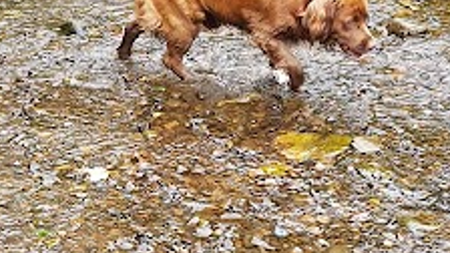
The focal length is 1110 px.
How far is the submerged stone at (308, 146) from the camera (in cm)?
534.8
